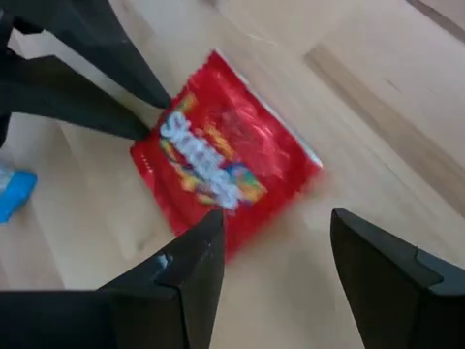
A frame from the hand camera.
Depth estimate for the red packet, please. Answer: 141 millimeters
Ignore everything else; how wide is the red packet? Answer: 70 millimeters
